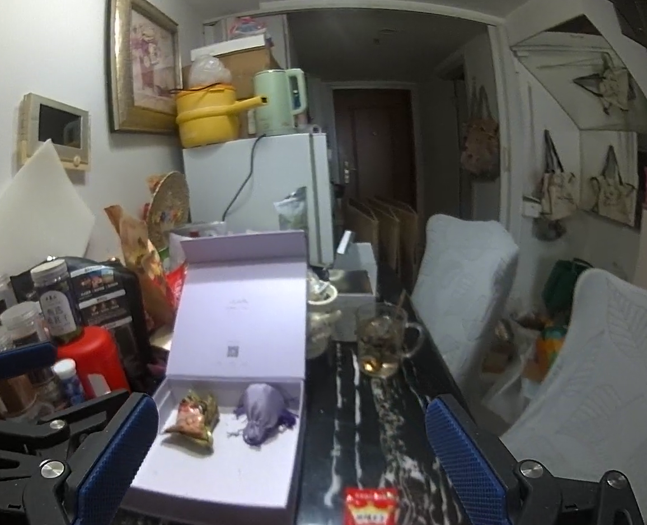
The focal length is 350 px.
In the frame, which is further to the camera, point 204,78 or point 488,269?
point 204,78

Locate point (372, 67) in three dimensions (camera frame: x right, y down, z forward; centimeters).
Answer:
(51.6, -193.7, 300.5)

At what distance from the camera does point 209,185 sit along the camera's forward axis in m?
1.15

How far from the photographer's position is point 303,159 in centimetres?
113.5

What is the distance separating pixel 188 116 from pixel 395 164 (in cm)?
321.5

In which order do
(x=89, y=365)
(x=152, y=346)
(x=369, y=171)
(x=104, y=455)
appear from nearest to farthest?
(x=104, y=455), (x=89, y=365), (x=152, y=346), (x=369, y=171)

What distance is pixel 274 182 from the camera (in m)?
1.15

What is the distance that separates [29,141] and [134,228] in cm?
31.7

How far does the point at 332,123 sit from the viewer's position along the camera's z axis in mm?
3715

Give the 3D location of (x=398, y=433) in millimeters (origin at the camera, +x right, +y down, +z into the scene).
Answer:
(109, 236, 433)

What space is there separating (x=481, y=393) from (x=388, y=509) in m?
1.48

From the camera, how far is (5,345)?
0.27m

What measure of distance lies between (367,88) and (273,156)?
10.163ft

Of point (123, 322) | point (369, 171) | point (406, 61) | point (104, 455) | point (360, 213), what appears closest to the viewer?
point (104, 455)

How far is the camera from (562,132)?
5.515 feet

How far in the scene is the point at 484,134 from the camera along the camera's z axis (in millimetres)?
1995

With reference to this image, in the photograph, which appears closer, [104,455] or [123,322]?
[104,455]

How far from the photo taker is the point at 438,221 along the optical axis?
100.1 centimetres

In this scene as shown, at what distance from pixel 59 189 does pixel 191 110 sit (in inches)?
23.66

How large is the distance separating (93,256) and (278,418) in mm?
614

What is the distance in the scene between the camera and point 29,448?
0.08 m

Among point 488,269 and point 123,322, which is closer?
point 123,322

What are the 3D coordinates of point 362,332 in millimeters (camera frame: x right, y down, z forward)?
(65, 114, 556)
